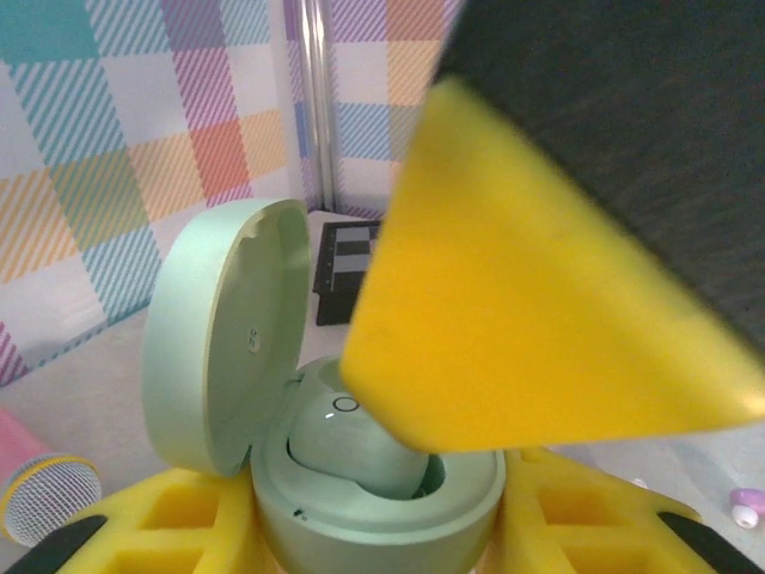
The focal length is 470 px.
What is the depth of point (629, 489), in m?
0.066
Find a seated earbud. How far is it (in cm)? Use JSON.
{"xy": [338, 441], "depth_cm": 6.6}
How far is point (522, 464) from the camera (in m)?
0.072
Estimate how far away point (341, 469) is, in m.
0.064
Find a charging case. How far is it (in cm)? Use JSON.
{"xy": [227, 388], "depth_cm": 7.1}
